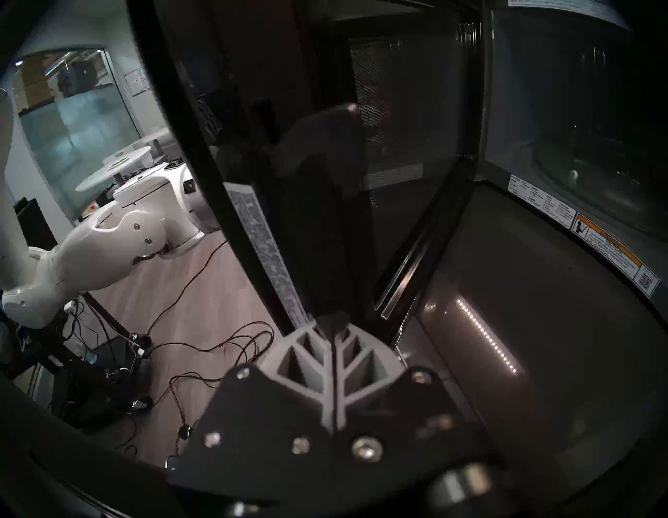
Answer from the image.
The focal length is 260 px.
How far off is the spot at pixel (86, 350) from whoever took this picture? In centimetres, please. 112.0 cm
How far off is the spot at pixel (570, 341) from whoever took this picture? In centimetres, please. 19.6 cm
How far off is the spot at pixel (125, 132) from whoever took this picture? In centimetres, please. 347.6 cm
How far off is the spot at pixel (534, 214) from whoever took this picture? In centimetres, please. 33.3 cm
How far off is the spot at pixel (525, 106) from whoever took this picture? In centimetres, please. 35.3 cm
How far off is the spot at pixel (395, 382) from whoever took this picture? In centimetres, please. 7.2 cm
Can you estimate how far the spot at pixel (525, 106) is from the spot at pixel (125, 132)? In centimetres, please. 504.8 cm
Depth estimate for the spot at pixel (537, 41), please. In centimetres, please. 28.6 cm
